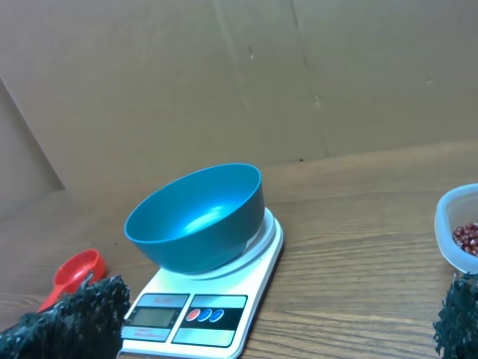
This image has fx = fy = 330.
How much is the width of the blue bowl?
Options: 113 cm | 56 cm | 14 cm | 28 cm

14 cm

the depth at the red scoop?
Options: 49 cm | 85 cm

49 cm

